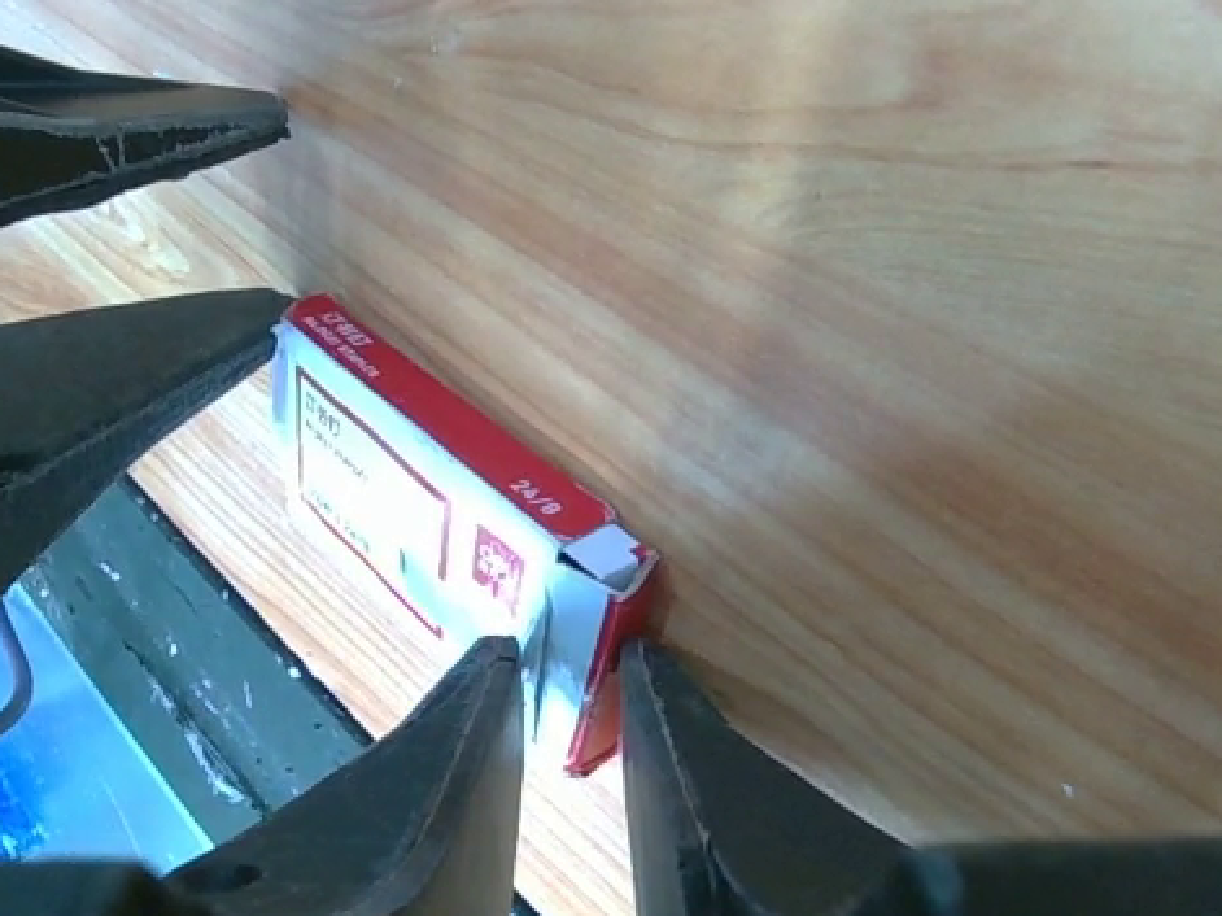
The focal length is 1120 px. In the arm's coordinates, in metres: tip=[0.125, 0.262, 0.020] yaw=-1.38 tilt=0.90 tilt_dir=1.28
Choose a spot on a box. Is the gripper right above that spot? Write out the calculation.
Box: pixel (499, 548)
Where the gripper would land: (542, 660)
Gap right in the image: about -0.007 m
Gap up in the image: about 0.015 m
Image right, in the arm's axes = (cos(yaw), sin(yaw)) = (cos(-1.38), sin(-1.38)) = (0.190, -0.982)
Image up, in the arm's axes = (-sin(yaw), cos(yaw)) = (0.982, 0.190)
Move = gap right * image right + gap up * image up = -0.007 * (0.190, -0.982) + 0.015 * (0.982, 0.190) = (0.013, 0.010) m
New position = tip + move = (0.125, 0.262) + (0.013, 0.010) = (0.138, 0.272) m
Distance to move = sqrt(0.013^2 + 0.010^2) = 0.016 m
Lined up (within 0.02 m)? 0.016 < 0.02, so yes
